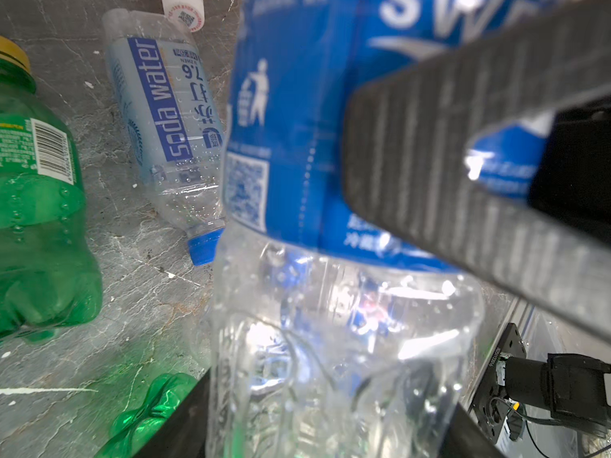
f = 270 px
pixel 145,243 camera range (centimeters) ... 20.8
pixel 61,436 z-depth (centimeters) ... 17.2
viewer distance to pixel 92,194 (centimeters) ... 19.6
